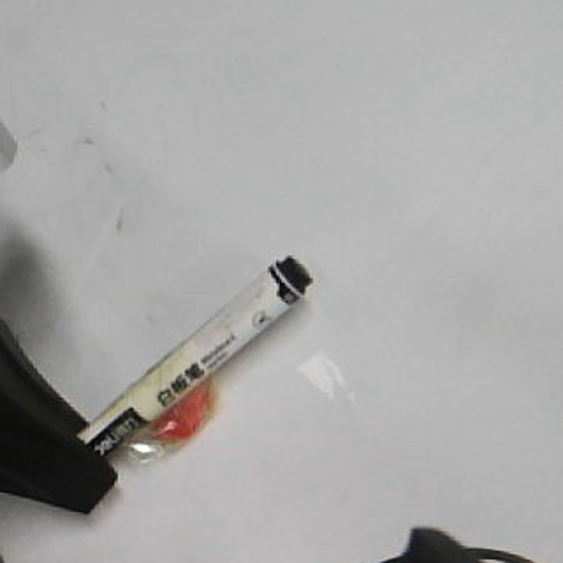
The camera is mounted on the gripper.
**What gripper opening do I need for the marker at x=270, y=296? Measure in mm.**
15 mm

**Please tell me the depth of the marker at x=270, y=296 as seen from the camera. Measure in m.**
0.307 m, roughly.

